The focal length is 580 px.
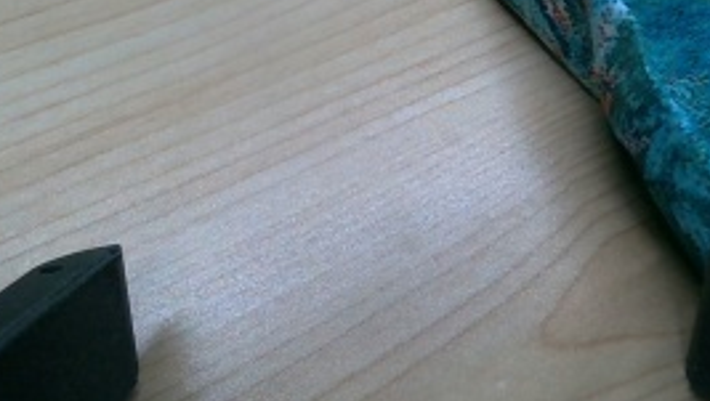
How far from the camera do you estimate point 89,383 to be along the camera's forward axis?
72 millimetres

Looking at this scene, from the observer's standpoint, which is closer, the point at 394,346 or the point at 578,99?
the point at 394,346

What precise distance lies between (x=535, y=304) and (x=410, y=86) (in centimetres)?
5.3

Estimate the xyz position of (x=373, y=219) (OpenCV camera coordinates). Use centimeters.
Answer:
(0.4, 0.4, 10.9)

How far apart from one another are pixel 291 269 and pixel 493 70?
6.3 cm

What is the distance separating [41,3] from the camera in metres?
0.138

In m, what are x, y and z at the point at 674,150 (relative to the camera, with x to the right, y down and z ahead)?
(0.055, -0.009, 0.101)

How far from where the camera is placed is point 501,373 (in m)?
0.094

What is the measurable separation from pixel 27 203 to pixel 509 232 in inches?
3.61

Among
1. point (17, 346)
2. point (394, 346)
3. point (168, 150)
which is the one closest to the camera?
point (17, 346)

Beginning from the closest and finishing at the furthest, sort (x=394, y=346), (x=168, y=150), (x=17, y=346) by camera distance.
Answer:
(x=17, y=346) → (x=394, y=346) → (x=168, y=150)

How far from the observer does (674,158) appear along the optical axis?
10.1 centimetres

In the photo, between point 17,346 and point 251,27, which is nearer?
point 17,346

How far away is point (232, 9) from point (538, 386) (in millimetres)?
105

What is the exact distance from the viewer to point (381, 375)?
0.094 meters

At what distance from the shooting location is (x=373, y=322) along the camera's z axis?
99 millimetres

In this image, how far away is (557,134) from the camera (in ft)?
0.390

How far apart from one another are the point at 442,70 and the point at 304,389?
2.91 inches

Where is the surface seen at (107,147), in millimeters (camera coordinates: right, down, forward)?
(-50, -11, 117)

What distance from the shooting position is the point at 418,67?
0.419 ft

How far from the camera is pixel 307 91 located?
0.124 metres

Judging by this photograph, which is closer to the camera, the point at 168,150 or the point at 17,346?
the point at 17,346
